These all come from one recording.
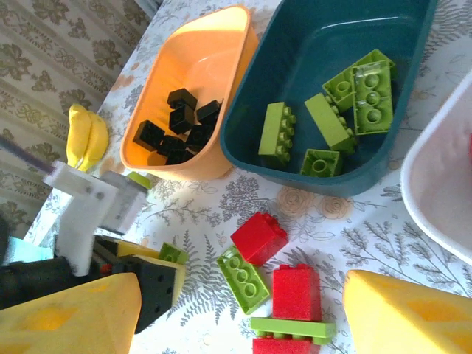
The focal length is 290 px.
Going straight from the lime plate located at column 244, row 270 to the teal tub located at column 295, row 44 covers 0.278m.
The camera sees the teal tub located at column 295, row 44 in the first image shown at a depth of 0.361m.
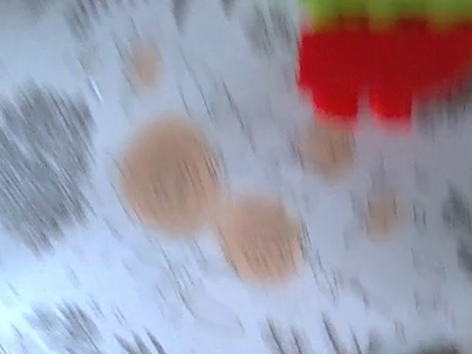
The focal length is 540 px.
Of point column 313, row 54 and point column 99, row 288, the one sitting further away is point column 99, row 288.
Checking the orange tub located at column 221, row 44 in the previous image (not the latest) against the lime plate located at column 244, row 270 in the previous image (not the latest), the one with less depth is the lime plate.
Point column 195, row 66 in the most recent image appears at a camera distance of 0.191m.
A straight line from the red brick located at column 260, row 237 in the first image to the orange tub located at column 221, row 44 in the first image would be 0.316m long.
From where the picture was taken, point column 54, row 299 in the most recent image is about 0.215m away.
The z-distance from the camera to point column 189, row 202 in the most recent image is 0.191m.
